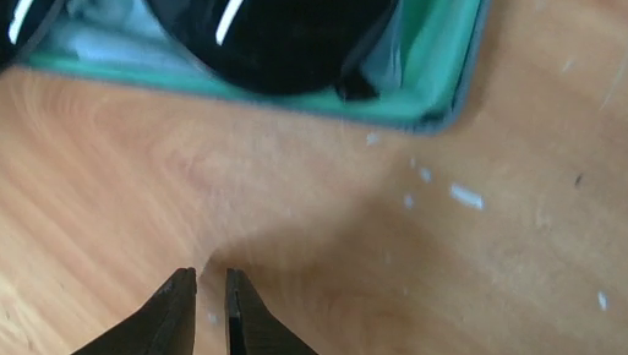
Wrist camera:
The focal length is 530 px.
[request] In this picture, how far from the camera is the point at x=557, y=202?
[reply] 130mm
[request] In this picture, how far from the camera is the point at x=568, y=267?
[reply] 132mm
[request] In this picture, how far from the camera is the point at x=290, y=28?
[reply] 114mm
[request] In this picture, how far from the camera is the point at x=343, y=77?
[reply] 116mm
[request] In this picture, how far from the camera is the point at x=345, y=323?
[reply] 145mm
